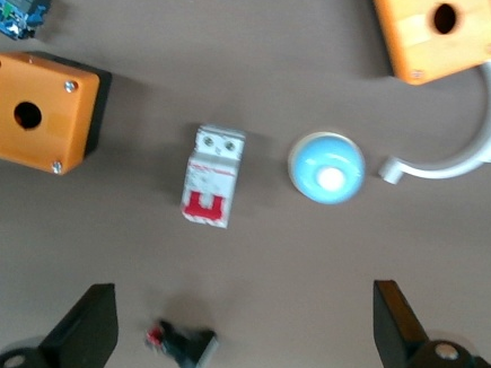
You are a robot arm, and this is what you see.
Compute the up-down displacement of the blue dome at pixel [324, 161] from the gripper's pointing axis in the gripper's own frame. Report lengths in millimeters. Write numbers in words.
Up by eleven millimetres
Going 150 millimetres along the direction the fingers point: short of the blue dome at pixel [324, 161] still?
Yes
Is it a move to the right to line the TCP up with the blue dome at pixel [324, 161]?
Yes
